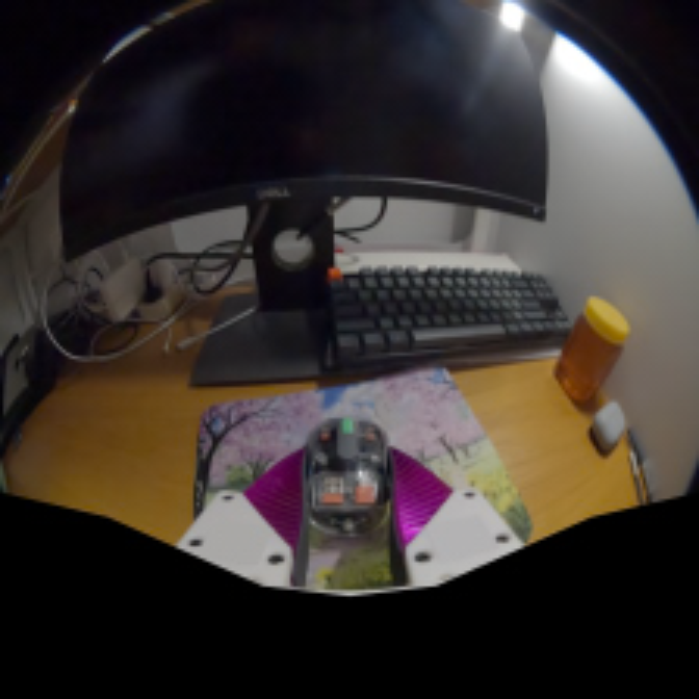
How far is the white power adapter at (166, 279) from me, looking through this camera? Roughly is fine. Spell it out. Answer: thirty-nine centimetres
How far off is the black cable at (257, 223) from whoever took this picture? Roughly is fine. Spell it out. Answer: twenty-three centimetres
